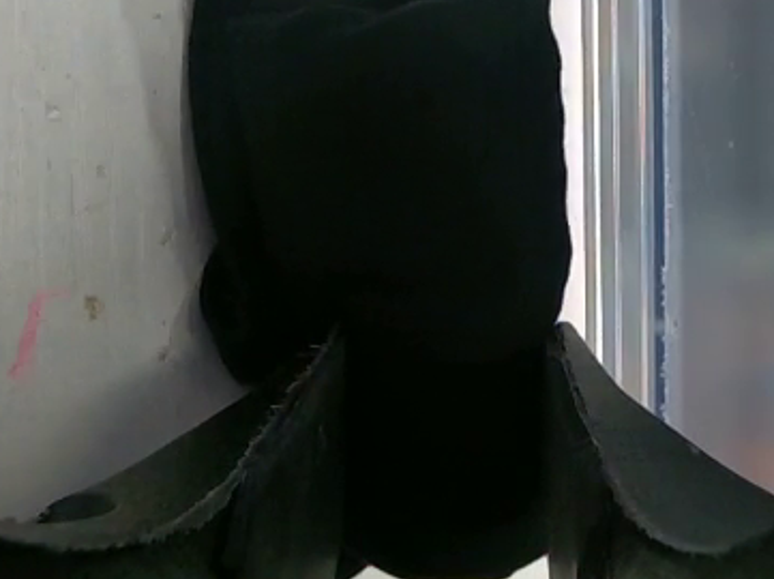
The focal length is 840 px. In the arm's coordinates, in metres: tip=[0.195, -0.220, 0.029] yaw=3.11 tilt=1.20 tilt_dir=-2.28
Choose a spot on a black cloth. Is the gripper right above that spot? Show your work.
Black cloth: at (380, 121)
Going straight down, the gripper lands at: (326, 320)
Error right in the picture: about -0.023 m (measured parallel to the ground, though from here the point appears right of the landing spot)
Error up in the picture: about 0.037 m
Picture right, in the arm's axes = (cos(yaw), sin(yaw)) = (cos(3.11), sin(3.11)) = (-1.000, 0.032)
Picture up, in the arm's axes = (-sin(yaw), cos(yaw)) = (-0.032, -1.000)
Move = error right * picture right + error up * picture up = -0.023 * (-1.000, 0.032) + 0.037 * (-0.032, -1.000) = (0.022, -0.038) m
Goal = tip + move = (0.195, -0.220) + (0.022, -0.038) = (0.217, -0.258) m
Length of the move = sqrt(0.022^2 + (-0.038)^2) = 0.044 m
Lined up (within 0.02 m)? 0.044 >= 0.02, so no
